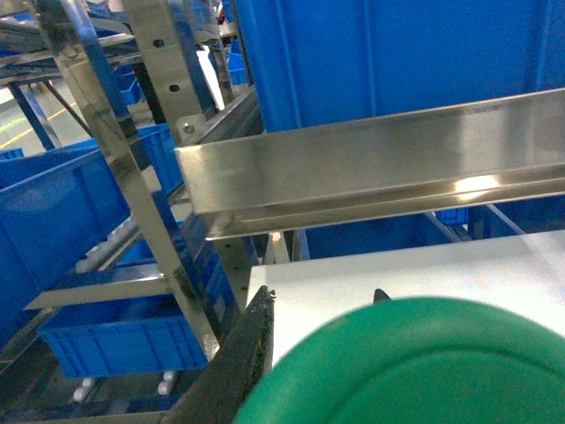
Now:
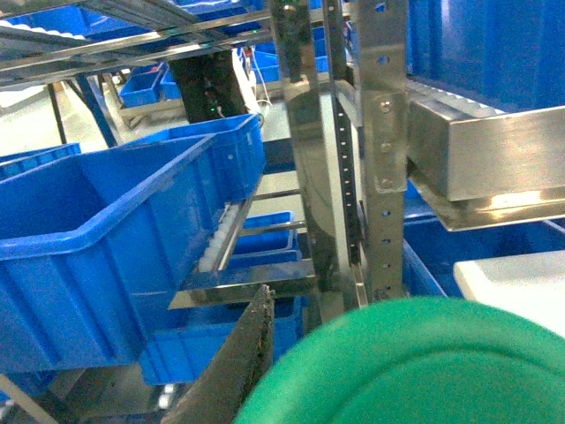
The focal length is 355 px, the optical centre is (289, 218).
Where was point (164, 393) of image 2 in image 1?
[81, 387]
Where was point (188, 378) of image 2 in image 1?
[104, 372]
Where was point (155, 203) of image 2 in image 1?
[4, 214]
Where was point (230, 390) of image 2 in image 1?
on the gripper
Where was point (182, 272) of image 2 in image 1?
[49, 274]
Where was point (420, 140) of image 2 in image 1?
hidden
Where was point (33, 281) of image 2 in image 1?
out of view
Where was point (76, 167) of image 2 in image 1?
out of view
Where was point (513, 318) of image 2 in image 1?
on the gripper
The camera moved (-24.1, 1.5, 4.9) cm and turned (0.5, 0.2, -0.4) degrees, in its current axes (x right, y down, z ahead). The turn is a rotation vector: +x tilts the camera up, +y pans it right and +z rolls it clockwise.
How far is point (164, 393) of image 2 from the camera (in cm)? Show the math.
Match in image 1: (81, 387)
Lens distortion: small
With the camera's turn undone = (81, 387) rotated by (-0.5, -0.2, 0.4) degrees = (77, 390)
Parallax in x = 77 - 164 = -87 px
Pixels from centre = 77 - 289 = -212 px
Depth = (focal length * move right - pixels from centre * move ahead) / parallax = (355 * (-24.1) - (-212) * 4.9) / (-87) = (-8555.5 - (-1038.8)) / (-87) = -7516.7 / (-87) = 86.4 cm
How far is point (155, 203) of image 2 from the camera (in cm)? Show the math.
Match in image 1: (4, 214)
Lens distortion: small
With the camera's turn undone = (4, 214) rotated by (-0.5, -0.2, 0.4) degrees = (2, 215)
Parallax in x = 2 - 155 = -153 px
Pixels from centre = 2 - 289 = -287 px
Depth = (focal length * move right - pixels from centre * move ahead) / parallax = (355 * (-24.1) - (-287) * 4.9) / (-153) = (-8555.5 - (-1406.3)) / (-153) = -7149.2 / (-153) = 46.7 cm
